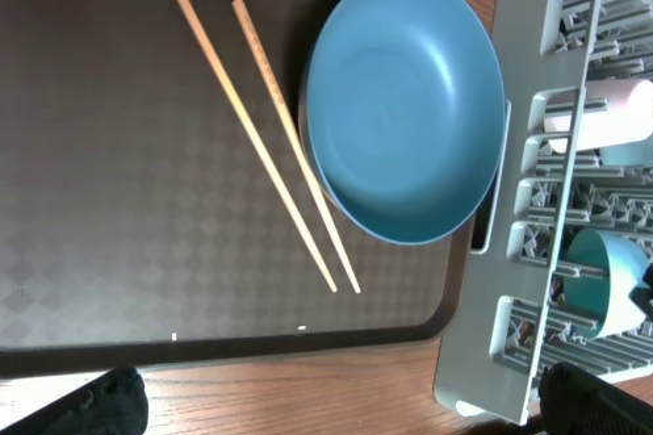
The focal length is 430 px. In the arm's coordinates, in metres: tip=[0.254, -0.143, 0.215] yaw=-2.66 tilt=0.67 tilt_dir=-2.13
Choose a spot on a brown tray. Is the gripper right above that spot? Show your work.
Brown tray: pixel (109, 241)
Where the gripper would land: (145, 248)
Error right in the image ≈ -0.021 m
Error up in the image ≈ 0.008 m
Image right, in the arm's axes = (cos(yaw), sin(yaw)) = (cos(-2.66), sin(-2.66)) = (-0.886, -0.463)
Image up, in the arm's axes = (-sin(yaw), cos(yaw)) = (0.463, -0.886)
Move = error right × image right + error up × image up = -0.021 × (-0.886, -0.463) + 0.008 × (0.463, -0.886) = (0.022, 0.003) m
New position = tip + move = (0.254, -0.143) + (0.022, 0.003) = (0.276, -0.140) m
Length of the move = √(0.022² + 0.003²) = 0.022 m
Lined up (within 0.02 m)? 0.022 ≥ 0.02, so no
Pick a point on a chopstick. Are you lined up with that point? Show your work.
Chopstick: pixel (229, 91)
Where the gripper would land: (145, 248)
Error right in the image ≈ 0.058 m
Error up in the image ≈ 0.106 m
Image right, in the arm's axes = (cos(yaw), sin(yaw)) = (cos(-2.66), sin(-2.66)) = (-0.886, -0.463)
Image up, in the arm's axes = (-sin(yaw), cos(yaw)) = (0.463, -0.886)
Move = error right × image right + error up × image up = 0.058 × (-0.886, -0.463) + 0.106 × (0.463, -0.886) = (-0.002, -0.121) m
New position = tip + move = (0.254, -0.143) + (-0.002, -0.121) = (0.252, -0.264) m
Length of the move = √((-0.002)² + (-0.121)²) = 0.121 m
Lined up (within 0.02 m)? 0.121 ≥ 0.02, so no
